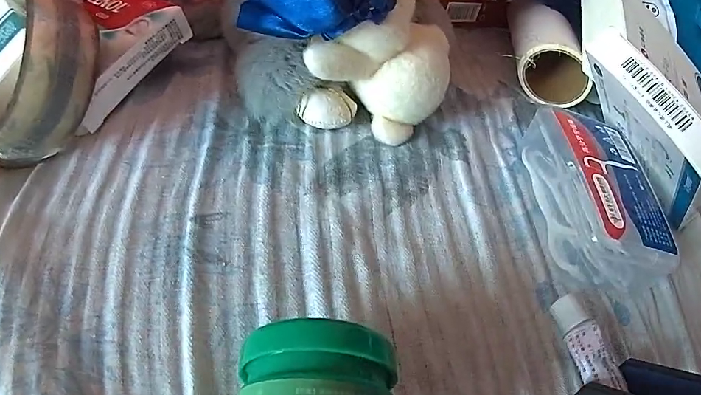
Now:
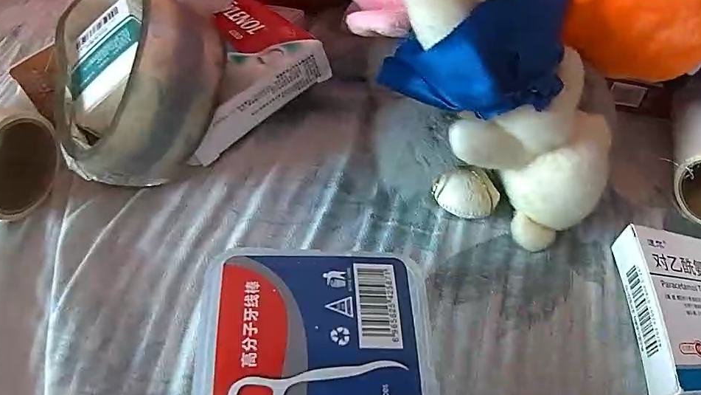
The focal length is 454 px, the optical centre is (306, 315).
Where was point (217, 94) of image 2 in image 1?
[95, 66]
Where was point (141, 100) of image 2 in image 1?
[35, 76]
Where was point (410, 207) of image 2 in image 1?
[281, 129]
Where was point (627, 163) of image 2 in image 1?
[470, 67]
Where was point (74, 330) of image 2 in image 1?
[3, 293]
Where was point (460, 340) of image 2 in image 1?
[348, 223]
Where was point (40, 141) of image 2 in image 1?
out of view
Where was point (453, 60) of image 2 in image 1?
out of view
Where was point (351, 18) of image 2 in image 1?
out of view
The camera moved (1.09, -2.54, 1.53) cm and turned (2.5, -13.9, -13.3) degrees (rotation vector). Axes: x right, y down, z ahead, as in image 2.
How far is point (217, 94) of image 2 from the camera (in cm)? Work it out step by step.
Match in image 1: (95, 66)
Lens distortion: too large to triangulate
Depth by eye ≈ 15.7 cm
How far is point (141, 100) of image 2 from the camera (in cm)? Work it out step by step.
Match in image 1: (35, 76)
Lens distortion: too large to triangulate
Depth by eye ≈ 12.5 cm
